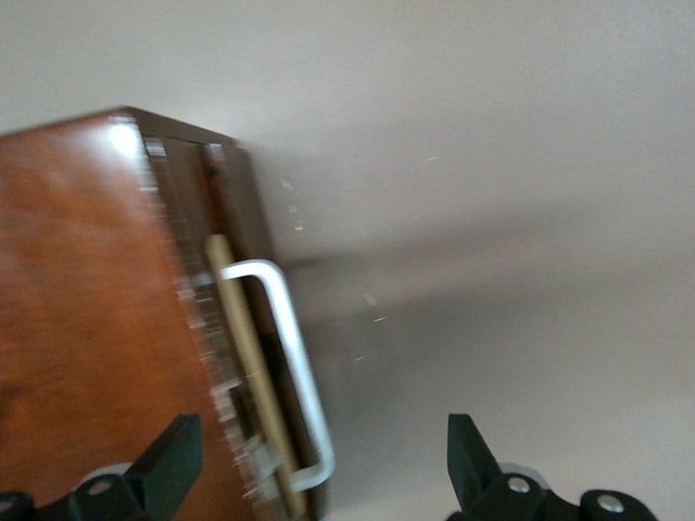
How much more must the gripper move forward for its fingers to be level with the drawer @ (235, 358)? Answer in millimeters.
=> Roughly 77 millimeters.
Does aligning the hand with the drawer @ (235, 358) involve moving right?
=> no
